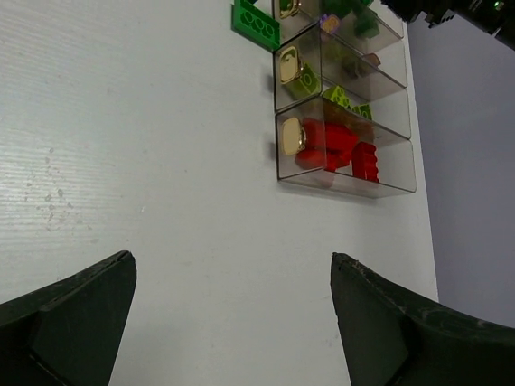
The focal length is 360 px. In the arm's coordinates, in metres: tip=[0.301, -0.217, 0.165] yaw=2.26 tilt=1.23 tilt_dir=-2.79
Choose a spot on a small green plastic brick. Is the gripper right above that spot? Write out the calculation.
Small green plastic brick: pixel (249, 22)
Spot straight below the gripper: (94, 274)
Offset right in the image ≈ 0.129 m
Offset up in the image ≈ 0.275 m
Image right, in the arm's axes = (cos(yaw), sin(yaw)) = (cos(2.26), sin(2.26)) = (-0.636, 0.772)
Image up, in the arm's axes = (-sin(yaw), cos(yaw)) = (-0.772, -0.636)
Move = offset right × image right + offset up × image up = 0.129 × (-0.636, 0.772) + 0.275 × (-0.772, -0.636) = (-0.294, -0.075) m
Target = tip + move = (0.301, -0.217) + (-0.294, -0.075) = (0.007, -0.292) m
Distance to move = √((-0.294)² + (-0.075)²) = 0.303 m
Lined up (within 0.02 m)? 0.303 ≥ 0.02, so no
